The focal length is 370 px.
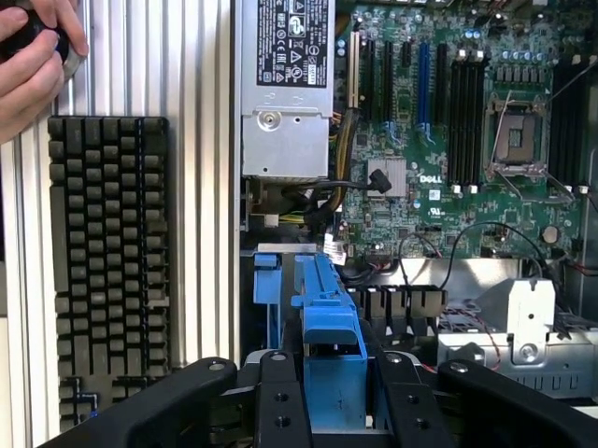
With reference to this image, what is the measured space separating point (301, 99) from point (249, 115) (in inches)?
1.55

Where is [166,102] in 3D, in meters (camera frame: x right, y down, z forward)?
(-0.152, -0.145, 0.422)

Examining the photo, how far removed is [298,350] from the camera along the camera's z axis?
12.2 cm

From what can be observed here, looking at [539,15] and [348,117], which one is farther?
[539,15]

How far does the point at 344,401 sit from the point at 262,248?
0.571ft

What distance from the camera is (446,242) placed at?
437mm

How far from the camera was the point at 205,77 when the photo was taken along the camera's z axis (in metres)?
0.424

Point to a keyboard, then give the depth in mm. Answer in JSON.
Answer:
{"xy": [107, 261], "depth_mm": 395}

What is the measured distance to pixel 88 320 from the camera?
40.1cm

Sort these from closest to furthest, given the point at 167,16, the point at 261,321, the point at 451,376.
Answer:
1. the point at 451,376
2. the point at 261,321
3. the point at 167,16

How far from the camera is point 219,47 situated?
0.424 metres

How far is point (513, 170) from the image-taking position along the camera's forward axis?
0.430 meters

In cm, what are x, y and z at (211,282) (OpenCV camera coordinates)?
(-10.3, 6.4, 43.6)

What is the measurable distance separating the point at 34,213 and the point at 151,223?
0.144 metres

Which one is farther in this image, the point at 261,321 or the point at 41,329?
the point at 41,329

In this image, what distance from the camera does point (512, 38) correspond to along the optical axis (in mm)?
422

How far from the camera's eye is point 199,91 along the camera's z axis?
42.5cm

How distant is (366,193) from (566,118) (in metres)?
0.259
